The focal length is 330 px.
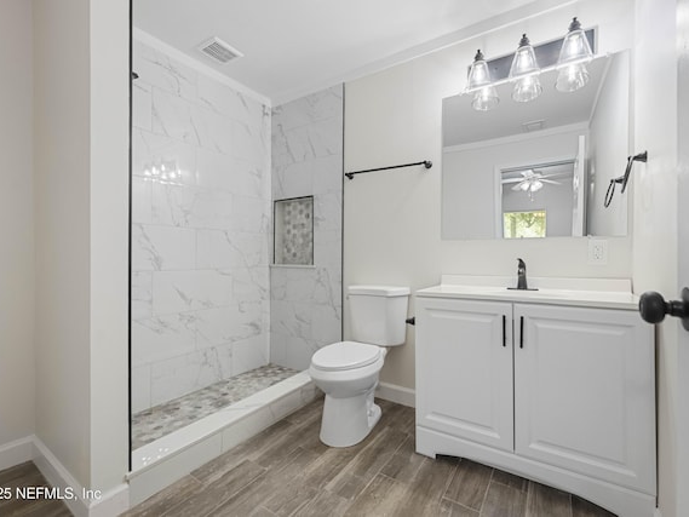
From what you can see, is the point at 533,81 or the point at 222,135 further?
the point at 222,135

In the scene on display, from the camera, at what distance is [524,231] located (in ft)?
6.26

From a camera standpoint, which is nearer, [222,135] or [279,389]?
[279,389]

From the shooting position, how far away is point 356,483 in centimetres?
152

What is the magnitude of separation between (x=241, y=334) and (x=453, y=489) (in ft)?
6.45

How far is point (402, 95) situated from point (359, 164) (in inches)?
22.3

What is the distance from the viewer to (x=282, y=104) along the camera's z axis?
2.98 metres

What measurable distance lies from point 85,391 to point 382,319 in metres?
1.54

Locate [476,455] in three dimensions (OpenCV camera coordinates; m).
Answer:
(0.64, 0.95, 1.57)

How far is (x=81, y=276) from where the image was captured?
1.35 m

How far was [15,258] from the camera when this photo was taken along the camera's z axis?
1.74 m

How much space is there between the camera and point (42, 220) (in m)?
1.70

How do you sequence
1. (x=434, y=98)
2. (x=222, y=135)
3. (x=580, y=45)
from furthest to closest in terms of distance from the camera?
1. (x=222, y=135)
2. (x=434, y=98)
3. (x=580, y=45)

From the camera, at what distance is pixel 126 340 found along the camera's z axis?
140 cm

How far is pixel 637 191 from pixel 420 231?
114 centimetres

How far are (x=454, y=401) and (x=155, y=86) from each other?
8.93 ft

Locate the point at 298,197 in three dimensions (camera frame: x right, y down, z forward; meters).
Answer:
(-0.40, -0.53, 2.89)

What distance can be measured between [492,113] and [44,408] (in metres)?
2.91

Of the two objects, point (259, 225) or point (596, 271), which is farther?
point (259, 225)

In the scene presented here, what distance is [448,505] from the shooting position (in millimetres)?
1376

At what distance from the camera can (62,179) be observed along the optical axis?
152 centimetres

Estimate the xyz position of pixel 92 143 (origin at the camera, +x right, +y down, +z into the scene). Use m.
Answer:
(-0.97, -0.44, 1.30)

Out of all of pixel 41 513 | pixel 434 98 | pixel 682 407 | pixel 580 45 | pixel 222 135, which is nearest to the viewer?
pixel 682 407
